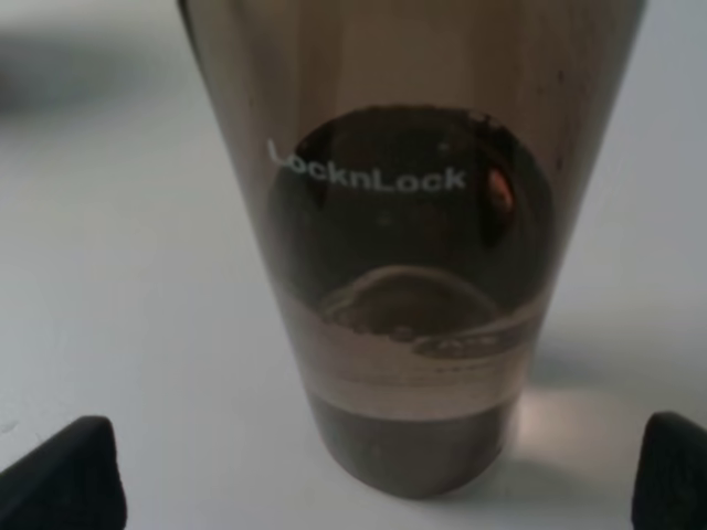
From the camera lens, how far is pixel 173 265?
254mm

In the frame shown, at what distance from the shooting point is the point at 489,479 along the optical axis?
0.663 ft

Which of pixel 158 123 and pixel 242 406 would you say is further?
pixel 158 123

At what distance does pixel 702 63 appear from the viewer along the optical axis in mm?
306

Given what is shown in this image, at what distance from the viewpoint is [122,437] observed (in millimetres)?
215

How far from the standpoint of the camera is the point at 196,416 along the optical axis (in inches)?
8.55

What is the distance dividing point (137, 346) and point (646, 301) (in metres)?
0.18

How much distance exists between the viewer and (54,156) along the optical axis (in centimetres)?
29.0

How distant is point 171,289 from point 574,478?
0.496 feet

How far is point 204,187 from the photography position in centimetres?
27.7

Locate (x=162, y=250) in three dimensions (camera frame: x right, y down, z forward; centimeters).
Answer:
(-7.3, -0.8, 25.8)

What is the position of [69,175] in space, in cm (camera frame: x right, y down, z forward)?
(-11.9, -4.0, 28.3)

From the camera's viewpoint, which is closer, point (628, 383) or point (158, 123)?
point (628, 383)

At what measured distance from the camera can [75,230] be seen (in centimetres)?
26.6

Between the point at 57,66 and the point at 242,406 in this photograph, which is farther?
the point at 57,66

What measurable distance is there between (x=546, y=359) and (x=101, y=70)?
24.4 centimetres

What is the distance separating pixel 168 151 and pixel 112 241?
0.166 feet

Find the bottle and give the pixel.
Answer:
[409,220]
